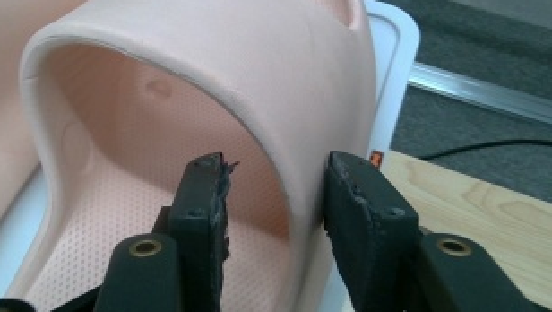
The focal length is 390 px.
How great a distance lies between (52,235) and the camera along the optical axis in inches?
5.70

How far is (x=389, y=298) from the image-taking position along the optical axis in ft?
0.258

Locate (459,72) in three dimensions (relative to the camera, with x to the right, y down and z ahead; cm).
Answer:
(55.1, -25.2, 122.9)

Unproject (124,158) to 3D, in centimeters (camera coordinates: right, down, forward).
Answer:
(-6.5, 0.1, 16.2)

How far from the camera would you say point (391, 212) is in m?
0.077

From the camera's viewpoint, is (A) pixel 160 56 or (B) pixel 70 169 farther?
(B) pixel 70 169

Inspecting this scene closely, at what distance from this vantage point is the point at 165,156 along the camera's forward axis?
0.539 ft

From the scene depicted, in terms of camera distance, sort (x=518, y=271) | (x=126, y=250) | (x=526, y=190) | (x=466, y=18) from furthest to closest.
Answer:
(x=466, y=18) > (x=526, y=190) > (x=518, y=271) > (x=126, y=250)

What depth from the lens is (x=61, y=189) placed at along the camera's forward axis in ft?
0.450

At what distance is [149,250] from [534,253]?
344 millimetres

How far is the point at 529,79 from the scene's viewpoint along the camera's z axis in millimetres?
1224

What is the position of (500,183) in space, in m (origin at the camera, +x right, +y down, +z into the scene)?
(0.586, 0.074, 1.066)

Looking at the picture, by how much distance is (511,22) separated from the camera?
4.357ft

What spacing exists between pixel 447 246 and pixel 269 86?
0.049 meters

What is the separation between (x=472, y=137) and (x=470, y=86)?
0.560 ft

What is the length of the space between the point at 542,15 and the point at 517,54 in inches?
7.86

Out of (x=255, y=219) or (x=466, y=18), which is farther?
(x=466, y=18)

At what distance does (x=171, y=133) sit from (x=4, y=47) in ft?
0.222

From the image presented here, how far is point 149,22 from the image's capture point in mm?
83

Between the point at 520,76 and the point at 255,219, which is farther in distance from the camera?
the point at 520,76

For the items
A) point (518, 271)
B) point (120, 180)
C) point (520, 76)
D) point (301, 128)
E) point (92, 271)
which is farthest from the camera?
point (520, 76)

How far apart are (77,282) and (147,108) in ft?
0.245

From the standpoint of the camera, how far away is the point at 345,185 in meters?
0.089
